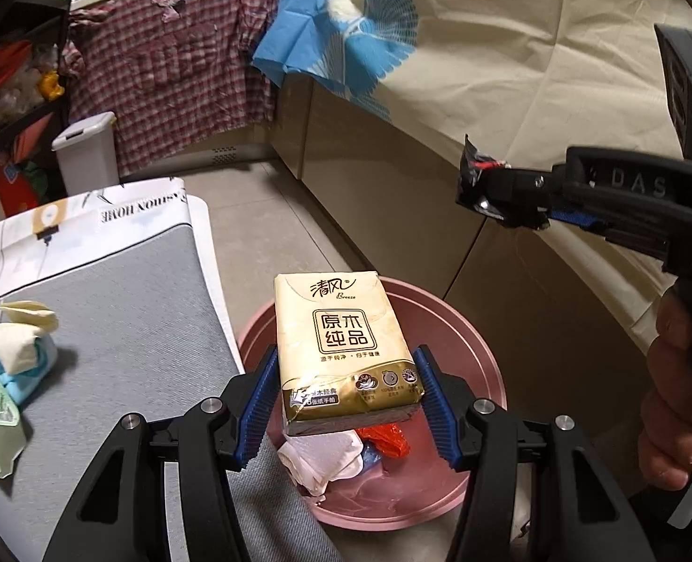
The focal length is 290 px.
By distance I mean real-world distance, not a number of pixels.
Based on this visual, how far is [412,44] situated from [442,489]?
51.6 cm

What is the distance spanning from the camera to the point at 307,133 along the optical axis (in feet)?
2.417

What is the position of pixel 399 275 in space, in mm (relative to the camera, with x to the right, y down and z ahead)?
(101, -10, 537)

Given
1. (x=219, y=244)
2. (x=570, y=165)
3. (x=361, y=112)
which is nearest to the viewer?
(x=570, y=165)

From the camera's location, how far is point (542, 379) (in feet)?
0.980

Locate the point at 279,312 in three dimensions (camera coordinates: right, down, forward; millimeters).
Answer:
(-28, 13, 119)

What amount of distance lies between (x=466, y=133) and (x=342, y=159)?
0.398 metres

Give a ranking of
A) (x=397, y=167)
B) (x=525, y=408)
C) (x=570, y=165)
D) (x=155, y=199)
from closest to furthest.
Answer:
(x=570, y=165)
(x=155, y=199)
(x=525, y=408)
(x=397, y=167)

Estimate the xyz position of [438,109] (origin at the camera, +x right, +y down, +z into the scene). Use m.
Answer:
(0.105, -0.197, 0.277)

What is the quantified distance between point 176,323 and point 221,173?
1035mm

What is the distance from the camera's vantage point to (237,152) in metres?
1.073

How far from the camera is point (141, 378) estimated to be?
149 mm

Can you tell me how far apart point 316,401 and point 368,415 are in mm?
20

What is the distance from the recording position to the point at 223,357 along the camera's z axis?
0.171m

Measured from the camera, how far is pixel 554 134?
7.13 inches

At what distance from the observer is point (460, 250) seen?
0.391 meters

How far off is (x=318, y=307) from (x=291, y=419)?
0.049 metres

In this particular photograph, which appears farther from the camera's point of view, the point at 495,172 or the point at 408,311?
the point at 408,311

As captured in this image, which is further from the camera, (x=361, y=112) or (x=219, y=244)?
(x=219, y=244)

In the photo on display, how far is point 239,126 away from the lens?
2.923ft

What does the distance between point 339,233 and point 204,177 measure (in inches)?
23.88

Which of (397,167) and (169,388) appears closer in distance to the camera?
(169,388)

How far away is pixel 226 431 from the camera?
2.67 inches
